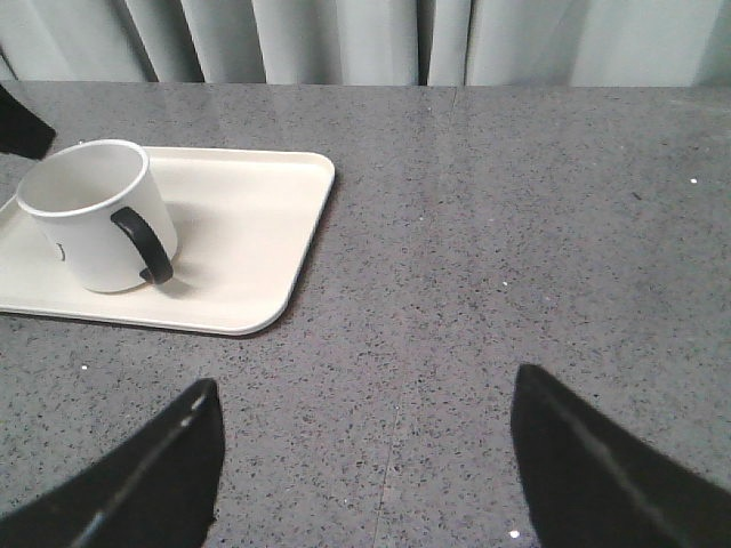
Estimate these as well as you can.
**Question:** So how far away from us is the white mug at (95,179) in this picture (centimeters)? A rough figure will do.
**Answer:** about 45 centimeters

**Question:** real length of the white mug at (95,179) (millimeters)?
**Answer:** about 117 millimeters

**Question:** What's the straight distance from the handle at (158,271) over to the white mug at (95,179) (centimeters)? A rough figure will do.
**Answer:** about 11 centimeters

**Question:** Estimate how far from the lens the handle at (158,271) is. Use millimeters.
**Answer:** about 403 millimeters

